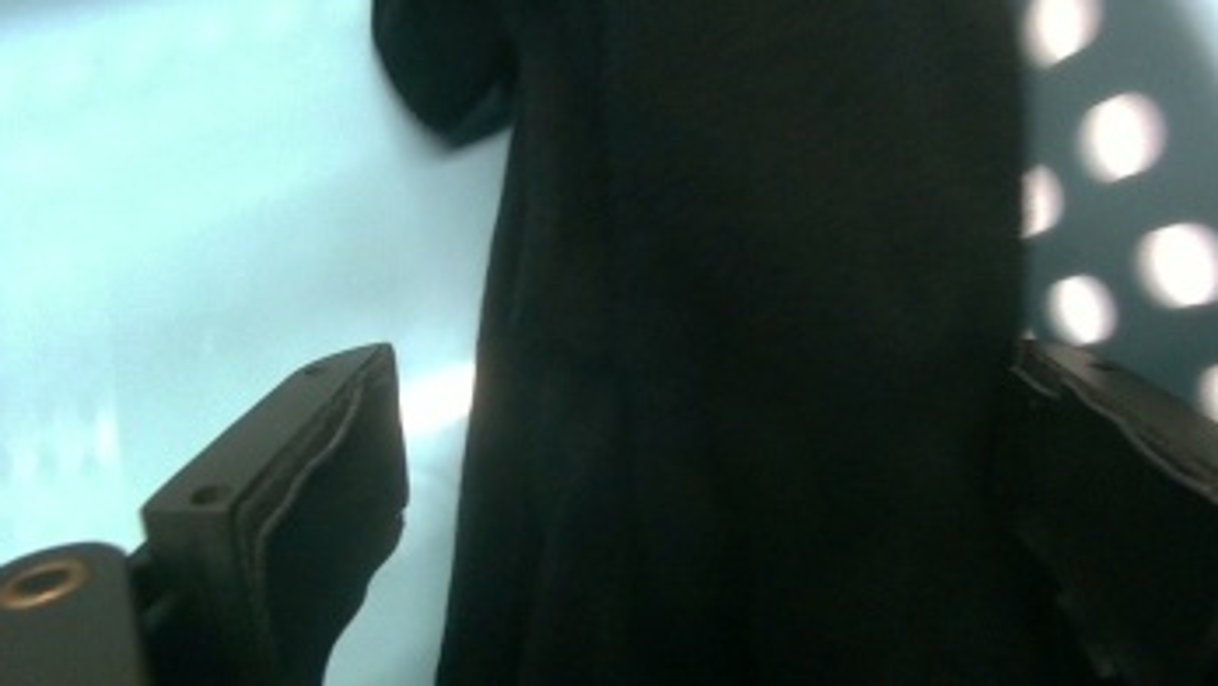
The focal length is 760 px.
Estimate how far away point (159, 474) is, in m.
0.141
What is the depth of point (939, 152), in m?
0.094
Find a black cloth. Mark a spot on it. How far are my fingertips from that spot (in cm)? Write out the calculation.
Where the fingertips would meet: pixel (689, 385), depth ≈ 11.4 cm
Black cloth: pixel (827, 180), depth ≈ 9.1 cm
Forward = object depth - fingertip depth = 9.1 - 11.4 = -2.3 cm
Right of the fingertips ≈ 1.5 cm
Down from the fingertips ≈ -2.6 cm
Total distance = sqrt(forward^2 + right^2 + down^2) = sqrt((-2.3)^2 + 1.5^2 + (-2.6)^2) = 3.8 cm
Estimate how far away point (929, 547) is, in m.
0.089
